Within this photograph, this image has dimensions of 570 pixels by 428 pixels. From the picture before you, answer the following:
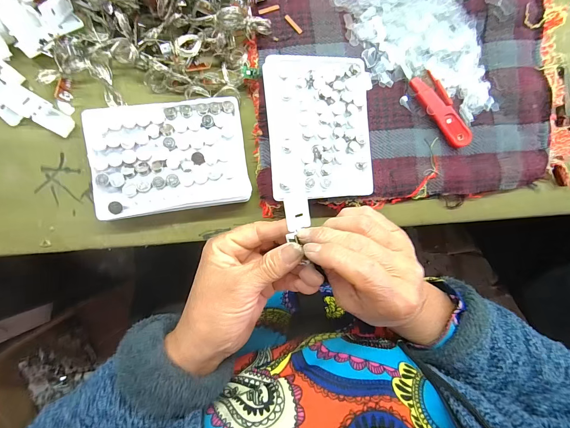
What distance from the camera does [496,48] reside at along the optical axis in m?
0.301

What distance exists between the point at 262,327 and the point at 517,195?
0.334 meters

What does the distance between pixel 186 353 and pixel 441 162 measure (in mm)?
295

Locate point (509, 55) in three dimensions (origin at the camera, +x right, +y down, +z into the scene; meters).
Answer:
(0.242, -0.171, 0.300)

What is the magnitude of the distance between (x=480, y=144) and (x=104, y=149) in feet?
1.198

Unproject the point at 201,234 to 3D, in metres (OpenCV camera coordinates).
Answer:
(-0.079, 0.019, 0.272)

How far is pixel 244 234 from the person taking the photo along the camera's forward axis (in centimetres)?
23.5

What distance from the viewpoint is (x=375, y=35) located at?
28.5cm

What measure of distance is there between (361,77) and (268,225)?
0.556 ft

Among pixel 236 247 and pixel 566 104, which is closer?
pixel 236 247

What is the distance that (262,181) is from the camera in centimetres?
26.8

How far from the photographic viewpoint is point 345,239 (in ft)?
0.650

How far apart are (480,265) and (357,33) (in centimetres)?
107.5

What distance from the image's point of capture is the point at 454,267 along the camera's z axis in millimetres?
1123

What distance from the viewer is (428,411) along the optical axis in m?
0.209

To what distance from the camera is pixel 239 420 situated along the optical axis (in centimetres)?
21.6

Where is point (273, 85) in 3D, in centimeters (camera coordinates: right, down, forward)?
(-1.1, -11.9, 26.1)

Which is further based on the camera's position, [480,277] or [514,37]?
[480,277]

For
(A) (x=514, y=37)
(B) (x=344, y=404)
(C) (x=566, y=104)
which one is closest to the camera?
(B) (x=344, y=404)

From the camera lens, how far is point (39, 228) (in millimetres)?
253

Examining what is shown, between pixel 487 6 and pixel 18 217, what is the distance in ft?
1.623

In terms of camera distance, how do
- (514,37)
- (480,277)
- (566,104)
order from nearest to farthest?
(514,37)
(566,104)
(480,277)

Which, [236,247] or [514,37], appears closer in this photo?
[236,247]
